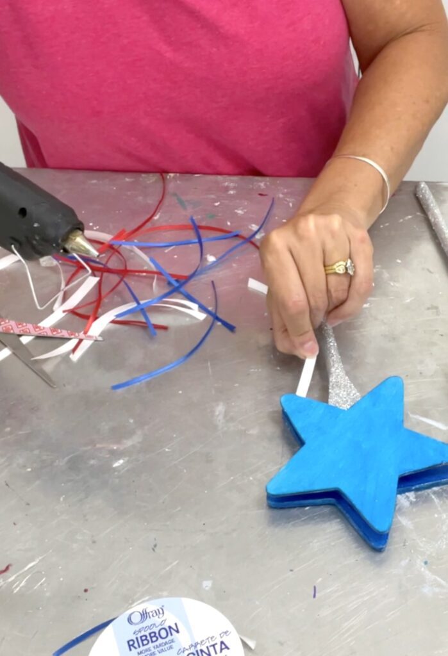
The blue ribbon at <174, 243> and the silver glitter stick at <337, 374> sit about 20.5 cm from each other.
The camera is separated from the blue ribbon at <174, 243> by 83.4 cm.
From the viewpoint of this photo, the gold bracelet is 77.4 cm away.
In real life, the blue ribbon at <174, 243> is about 10.7 cm long.
